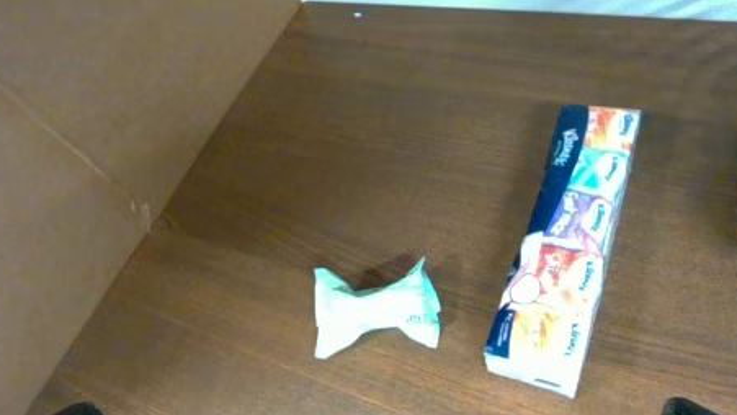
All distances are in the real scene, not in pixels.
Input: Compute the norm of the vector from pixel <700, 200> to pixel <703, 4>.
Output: Approx. 0.255 m.
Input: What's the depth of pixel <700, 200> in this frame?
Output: Approx. 0.476 m.
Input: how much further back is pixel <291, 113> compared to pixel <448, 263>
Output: Approx. 0.196 m.
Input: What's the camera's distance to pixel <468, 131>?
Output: Approx. 0.607 m.
